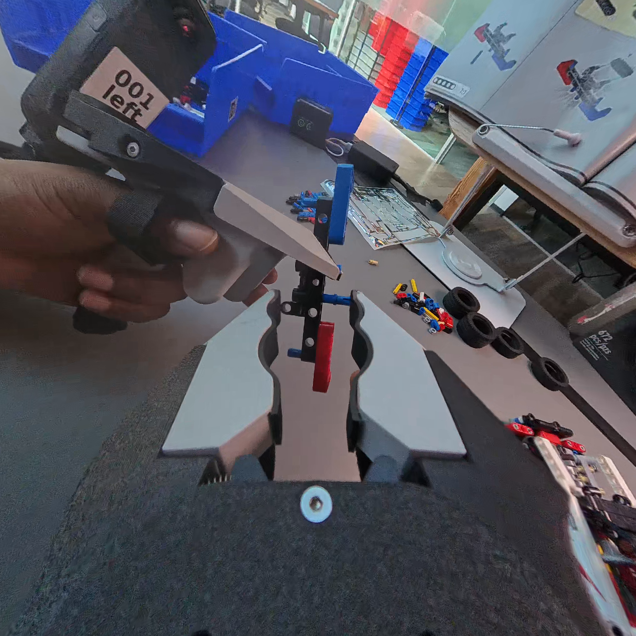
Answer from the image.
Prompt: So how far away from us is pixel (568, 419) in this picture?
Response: approx. 31.9 cm

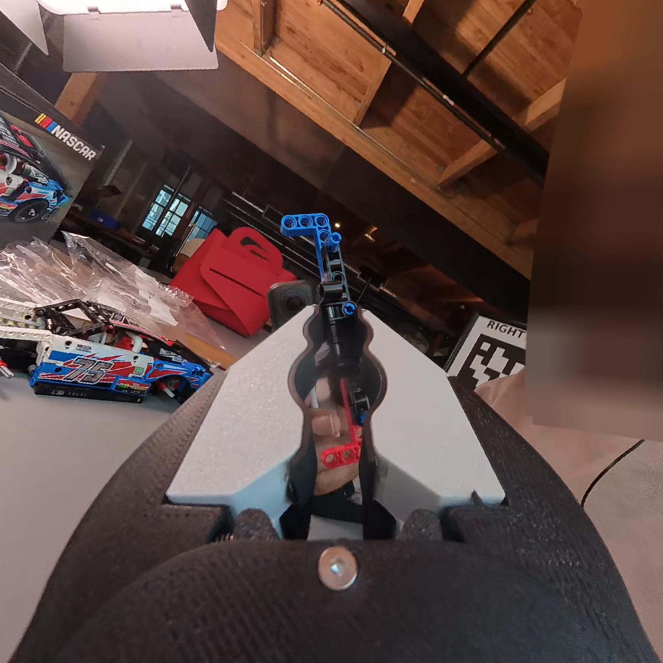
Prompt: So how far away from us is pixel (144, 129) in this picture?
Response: approx. 427.1 cm

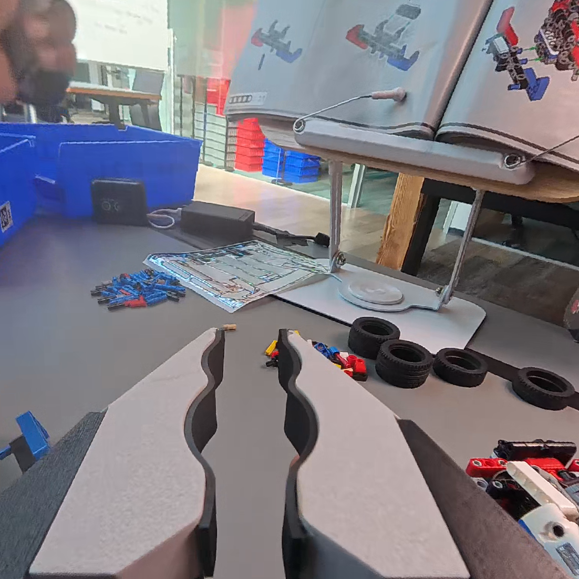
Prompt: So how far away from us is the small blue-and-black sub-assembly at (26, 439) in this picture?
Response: approx. 20.0 cm

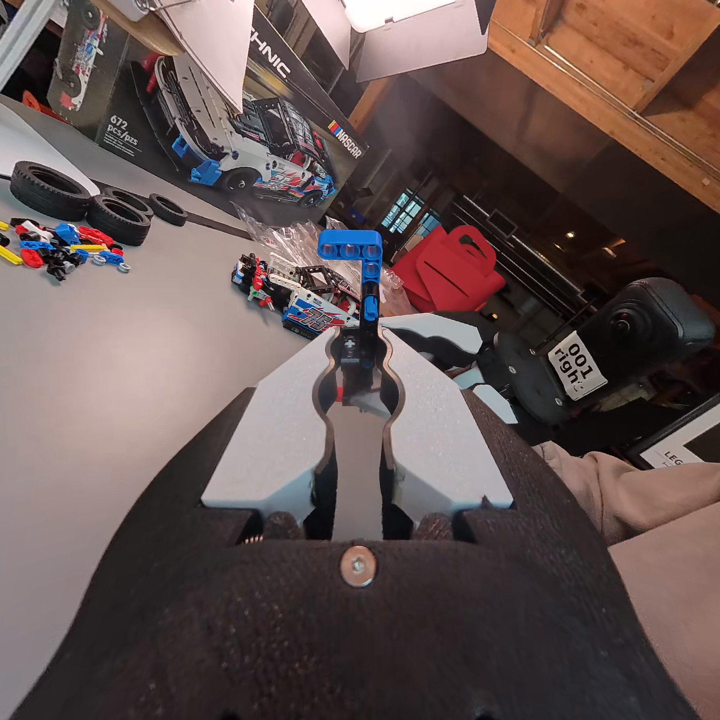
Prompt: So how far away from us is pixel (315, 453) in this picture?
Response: approx. 7.4 cm

